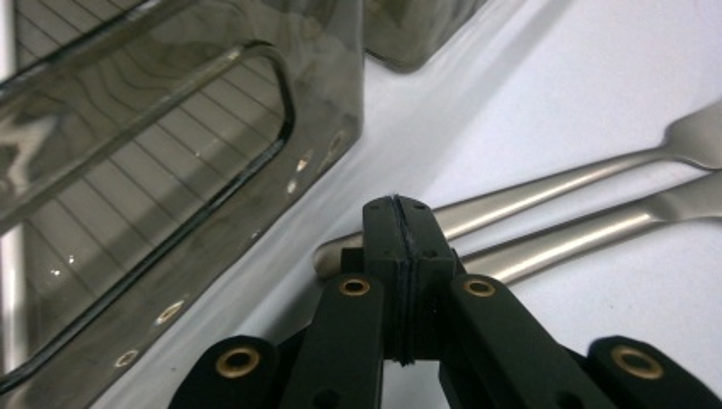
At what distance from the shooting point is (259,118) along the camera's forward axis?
0.281ft

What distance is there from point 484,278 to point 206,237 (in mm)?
68

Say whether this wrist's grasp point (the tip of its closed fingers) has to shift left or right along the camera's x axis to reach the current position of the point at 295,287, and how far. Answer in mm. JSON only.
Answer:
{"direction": "left", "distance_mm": 30}

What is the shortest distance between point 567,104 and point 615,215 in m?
0.048

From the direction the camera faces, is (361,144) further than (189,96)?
Yes

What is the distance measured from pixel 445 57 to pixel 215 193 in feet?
0.364

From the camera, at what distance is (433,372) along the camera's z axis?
92 mm

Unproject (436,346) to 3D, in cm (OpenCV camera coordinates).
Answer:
(1.6, 3.0, 7.7)

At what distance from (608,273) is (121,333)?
0.442ft

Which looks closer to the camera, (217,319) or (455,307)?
(455,307)

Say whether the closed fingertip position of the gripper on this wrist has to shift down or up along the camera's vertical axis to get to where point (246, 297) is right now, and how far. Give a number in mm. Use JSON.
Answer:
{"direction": "down", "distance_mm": 22}

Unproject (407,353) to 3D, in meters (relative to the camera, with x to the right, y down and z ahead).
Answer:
(0.010, 0.032, 0.078)

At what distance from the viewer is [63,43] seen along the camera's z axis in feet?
0.537

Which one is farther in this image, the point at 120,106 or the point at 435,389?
the point at 435,389

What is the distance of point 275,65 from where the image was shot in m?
0.079

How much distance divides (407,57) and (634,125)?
0.087 m

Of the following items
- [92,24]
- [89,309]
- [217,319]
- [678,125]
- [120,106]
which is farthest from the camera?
[92,24]

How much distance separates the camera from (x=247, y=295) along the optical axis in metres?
0.111

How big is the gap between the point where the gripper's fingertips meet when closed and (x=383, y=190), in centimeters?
1.8

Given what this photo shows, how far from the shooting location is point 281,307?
0.109 m

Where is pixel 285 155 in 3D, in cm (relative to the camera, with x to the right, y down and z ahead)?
(-2.1, -1.3, 10.3)

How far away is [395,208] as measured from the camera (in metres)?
0.096

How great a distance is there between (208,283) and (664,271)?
136 mm

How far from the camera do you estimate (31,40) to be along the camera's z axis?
0.165m

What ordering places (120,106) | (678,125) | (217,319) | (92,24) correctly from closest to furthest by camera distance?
(120,106)
(217,319)
(678,125)
(92,24)

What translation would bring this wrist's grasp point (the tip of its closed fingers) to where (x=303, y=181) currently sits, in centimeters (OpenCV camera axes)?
(-2.9, -1.4, 0.7)

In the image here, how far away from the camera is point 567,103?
14.0 centimetres
